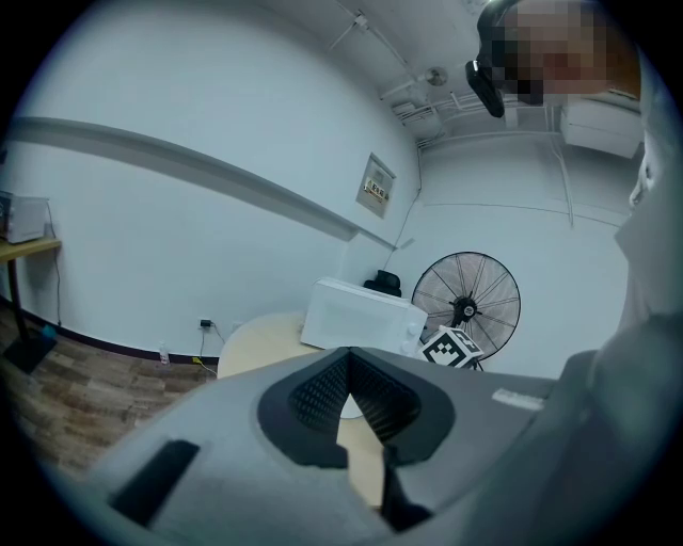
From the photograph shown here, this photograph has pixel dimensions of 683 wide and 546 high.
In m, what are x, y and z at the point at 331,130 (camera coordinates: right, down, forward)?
(-0.102, -1.171, 1.088)

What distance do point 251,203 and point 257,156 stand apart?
333mm

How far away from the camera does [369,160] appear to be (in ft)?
4.692

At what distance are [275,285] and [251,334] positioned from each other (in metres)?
0.755

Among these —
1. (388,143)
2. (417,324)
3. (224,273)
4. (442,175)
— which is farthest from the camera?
(442,175)

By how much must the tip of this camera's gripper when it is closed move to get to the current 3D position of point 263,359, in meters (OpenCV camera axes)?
(-0.256, 0.221, 0.319)

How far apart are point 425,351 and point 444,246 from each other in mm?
1722

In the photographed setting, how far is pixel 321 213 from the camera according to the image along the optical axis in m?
1.391

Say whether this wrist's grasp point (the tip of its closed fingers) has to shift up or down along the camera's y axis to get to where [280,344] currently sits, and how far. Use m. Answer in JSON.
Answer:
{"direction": "down", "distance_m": 0.222}

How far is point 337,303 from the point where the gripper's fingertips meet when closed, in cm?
47.8

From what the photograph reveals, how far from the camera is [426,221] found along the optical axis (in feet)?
5.870

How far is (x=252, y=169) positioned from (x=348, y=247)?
1081 millimetres

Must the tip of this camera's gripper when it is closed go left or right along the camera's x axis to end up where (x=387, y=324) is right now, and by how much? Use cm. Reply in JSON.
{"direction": "right", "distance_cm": 16.0}

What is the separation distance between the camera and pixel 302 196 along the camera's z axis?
1.108 m

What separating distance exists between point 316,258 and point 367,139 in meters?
1.293

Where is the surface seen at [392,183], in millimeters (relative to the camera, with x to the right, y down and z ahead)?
(557, -1004, 1679)

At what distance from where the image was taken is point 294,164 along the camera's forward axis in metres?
1.001

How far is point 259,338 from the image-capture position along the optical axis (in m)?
0.539

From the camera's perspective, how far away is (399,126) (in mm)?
1545

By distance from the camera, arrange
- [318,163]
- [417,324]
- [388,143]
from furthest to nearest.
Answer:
[388,143]
[318,163]
[417,324]

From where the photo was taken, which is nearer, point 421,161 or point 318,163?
point 318,163

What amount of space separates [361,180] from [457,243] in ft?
3.905

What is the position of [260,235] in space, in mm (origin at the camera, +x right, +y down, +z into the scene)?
(-622, -271, 1120)

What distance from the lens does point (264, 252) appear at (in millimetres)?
1158

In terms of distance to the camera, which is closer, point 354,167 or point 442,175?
point 354,167

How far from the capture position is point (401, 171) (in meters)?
1.710
